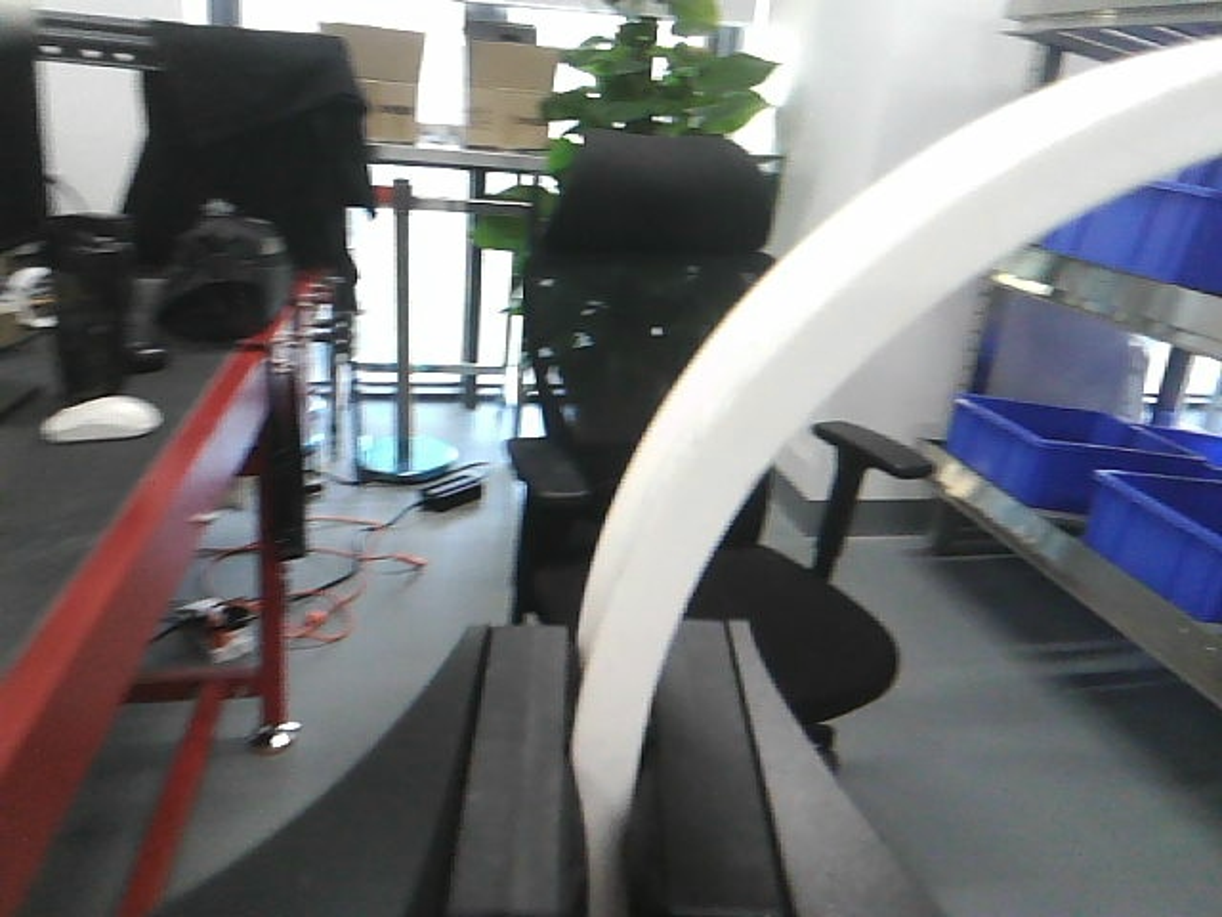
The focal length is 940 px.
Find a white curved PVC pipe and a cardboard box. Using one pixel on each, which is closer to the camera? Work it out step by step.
White curved PVC pipe: pixel (1117, 125), depth ≈ 7.6 cm
Cardboard box: pixel (510, 75), depth ≈ 242.5 cm
Comparison: 7.6 < 242.5
Answer: white curved PVC pipe
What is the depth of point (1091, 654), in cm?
208.5
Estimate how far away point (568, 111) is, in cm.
236.2
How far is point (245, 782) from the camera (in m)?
1.54
